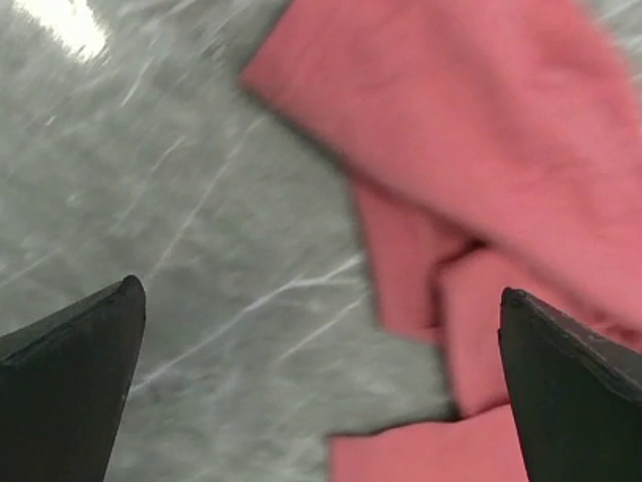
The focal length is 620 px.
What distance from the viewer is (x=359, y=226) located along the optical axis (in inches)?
11.46

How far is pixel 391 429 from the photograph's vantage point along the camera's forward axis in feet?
1.064

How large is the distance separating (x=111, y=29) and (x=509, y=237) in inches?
7.75

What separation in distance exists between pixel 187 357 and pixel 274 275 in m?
0.051

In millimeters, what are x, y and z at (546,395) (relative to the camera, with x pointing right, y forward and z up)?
(42, 114, -29)

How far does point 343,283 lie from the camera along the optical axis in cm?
29.3

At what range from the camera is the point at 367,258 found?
0.297 meters

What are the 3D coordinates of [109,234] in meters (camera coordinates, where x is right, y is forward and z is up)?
(-0.081, 0.242, 0.003)

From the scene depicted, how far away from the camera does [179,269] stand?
25.7 centimetres

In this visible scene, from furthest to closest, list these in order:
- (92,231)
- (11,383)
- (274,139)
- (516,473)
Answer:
(516,473), (274,139), (92,231), (11,383)

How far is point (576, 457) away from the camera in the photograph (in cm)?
9.9

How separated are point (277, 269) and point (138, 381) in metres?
0.074

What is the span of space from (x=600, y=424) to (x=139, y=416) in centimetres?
21.3

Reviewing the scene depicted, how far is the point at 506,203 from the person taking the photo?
11.40 inches

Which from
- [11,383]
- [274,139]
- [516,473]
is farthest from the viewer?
[516,473]

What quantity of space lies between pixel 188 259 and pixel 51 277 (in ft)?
0.171

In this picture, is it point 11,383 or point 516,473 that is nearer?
point 11,383

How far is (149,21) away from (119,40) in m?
0.013

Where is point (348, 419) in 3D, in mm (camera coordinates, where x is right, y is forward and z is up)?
(14, 312, -89)

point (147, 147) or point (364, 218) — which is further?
point (364, 218)

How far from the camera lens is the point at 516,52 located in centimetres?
28.2

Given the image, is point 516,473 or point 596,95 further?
point 516,473

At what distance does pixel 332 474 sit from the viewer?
313 millimetres
